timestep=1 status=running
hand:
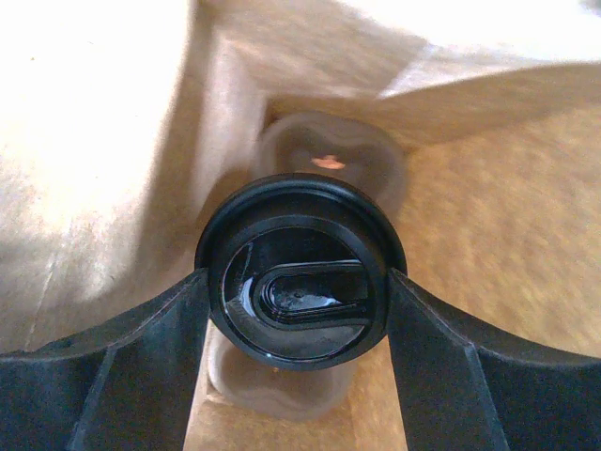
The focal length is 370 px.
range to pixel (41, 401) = 2.1 in.
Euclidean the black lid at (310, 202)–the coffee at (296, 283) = 1.2 in.
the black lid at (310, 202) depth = 5.2 in.
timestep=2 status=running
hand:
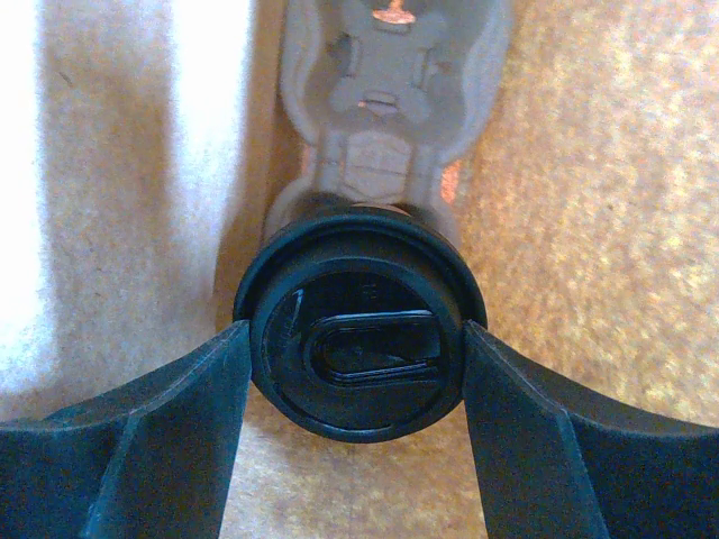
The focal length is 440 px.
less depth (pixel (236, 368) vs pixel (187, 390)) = Pixel (187, 390).
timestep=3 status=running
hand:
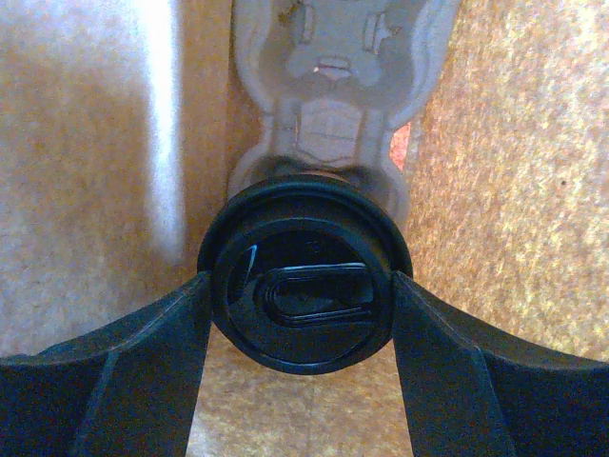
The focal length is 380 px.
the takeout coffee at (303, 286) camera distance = 5.3 in.
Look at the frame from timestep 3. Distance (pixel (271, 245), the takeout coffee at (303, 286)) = 0.7 in.
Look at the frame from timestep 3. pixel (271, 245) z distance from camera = 5.3 in.
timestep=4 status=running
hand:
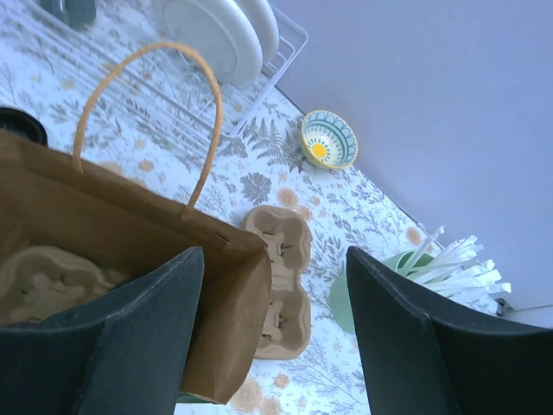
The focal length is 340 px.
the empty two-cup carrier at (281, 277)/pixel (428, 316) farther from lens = The empty two-cup carrier at (281, 277).
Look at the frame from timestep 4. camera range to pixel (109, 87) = 21.1 in.
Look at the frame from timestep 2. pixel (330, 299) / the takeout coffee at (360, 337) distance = 0.6 in.
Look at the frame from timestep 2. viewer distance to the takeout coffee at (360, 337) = 5.4 in.
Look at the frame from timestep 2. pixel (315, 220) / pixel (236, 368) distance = 2.0 in.
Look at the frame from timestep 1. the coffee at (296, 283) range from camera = 5.4 in.
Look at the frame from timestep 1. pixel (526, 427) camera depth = 2.3 in.
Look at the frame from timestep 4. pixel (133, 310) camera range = 3.1 in.
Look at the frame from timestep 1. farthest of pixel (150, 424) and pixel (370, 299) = Pixel (370, 299).
